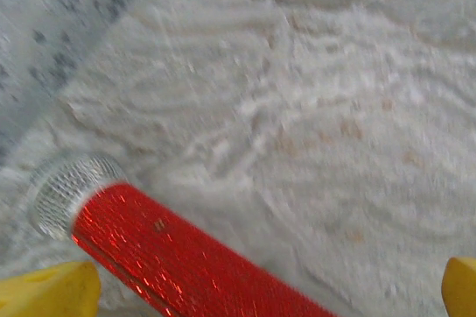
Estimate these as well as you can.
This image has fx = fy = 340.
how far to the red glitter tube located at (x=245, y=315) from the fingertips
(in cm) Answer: 4.9 centimetres
